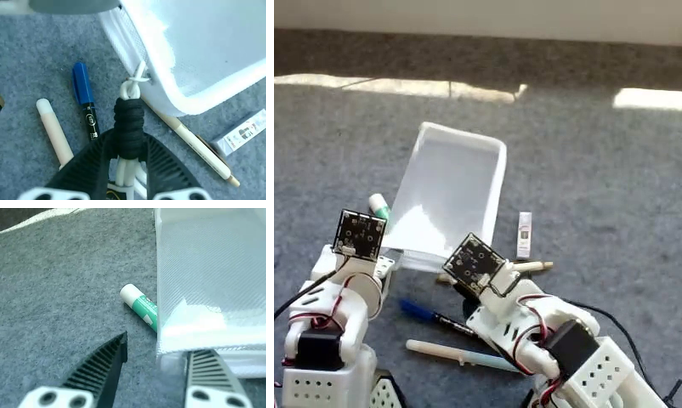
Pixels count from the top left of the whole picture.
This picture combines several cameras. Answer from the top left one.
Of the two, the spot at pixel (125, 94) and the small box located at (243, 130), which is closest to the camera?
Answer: The spot at pixel (125, 94)
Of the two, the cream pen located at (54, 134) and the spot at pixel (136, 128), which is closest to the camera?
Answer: The spot at pixel (136, 128)
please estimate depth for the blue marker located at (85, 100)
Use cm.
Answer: Around 16.9 cm
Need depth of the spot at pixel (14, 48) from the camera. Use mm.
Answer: Around 182 mm
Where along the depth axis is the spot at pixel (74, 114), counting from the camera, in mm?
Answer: Around 175 mm
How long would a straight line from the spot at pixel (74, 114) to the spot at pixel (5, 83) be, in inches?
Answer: Around 2.8 in
